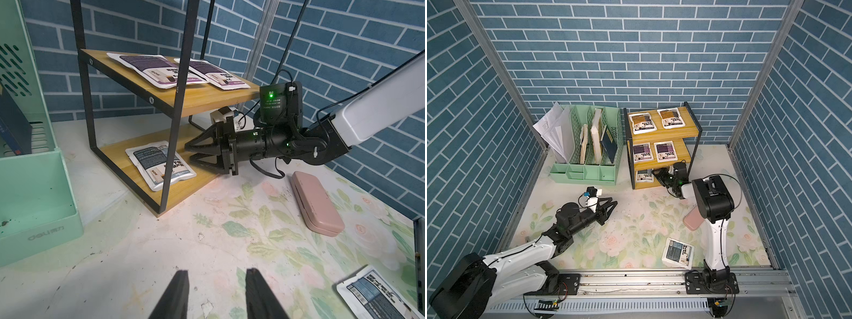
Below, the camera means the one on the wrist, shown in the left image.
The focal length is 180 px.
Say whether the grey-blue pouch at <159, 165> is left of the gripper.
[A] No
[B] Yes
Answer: B
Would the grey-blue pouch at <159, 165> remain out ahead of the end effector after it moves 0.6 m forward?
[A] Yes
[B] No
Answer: B
